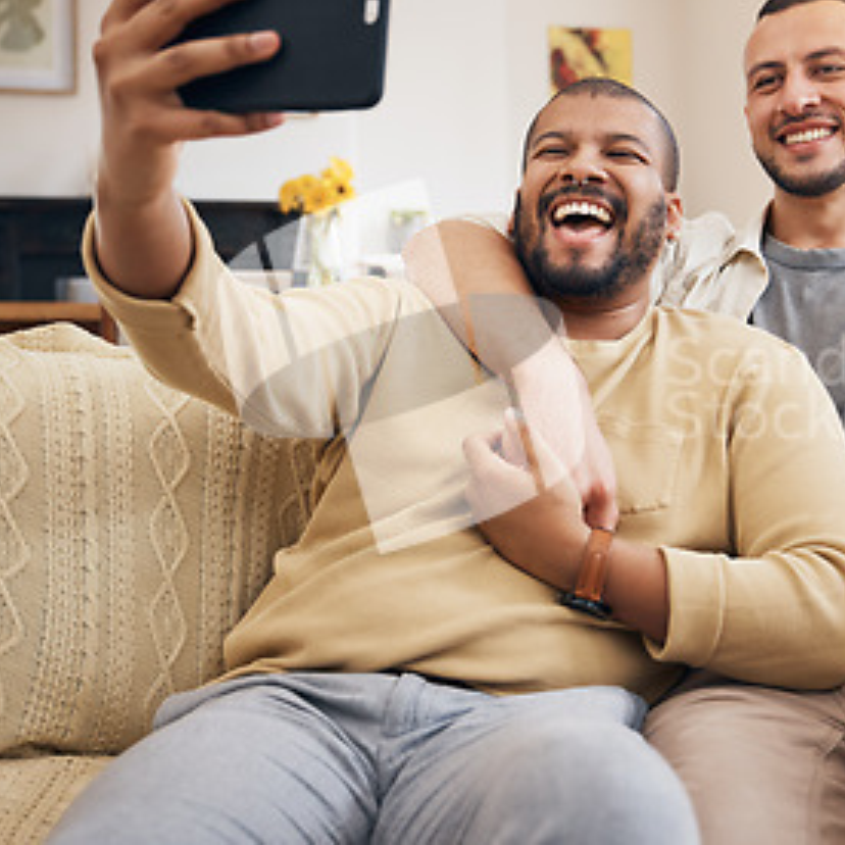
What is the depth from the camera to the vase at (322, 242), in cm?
332.8
